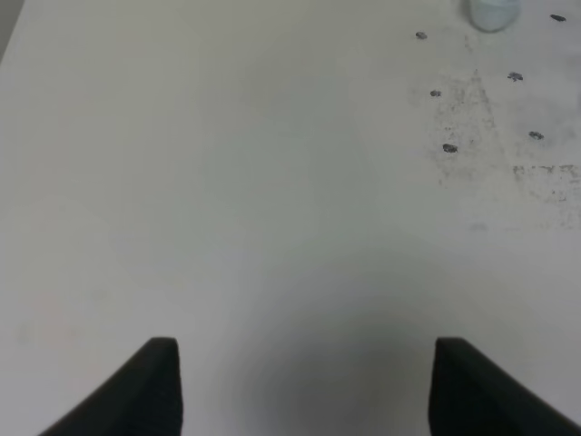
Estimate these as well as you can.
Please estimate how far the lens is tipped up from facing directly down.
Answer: 34 deg
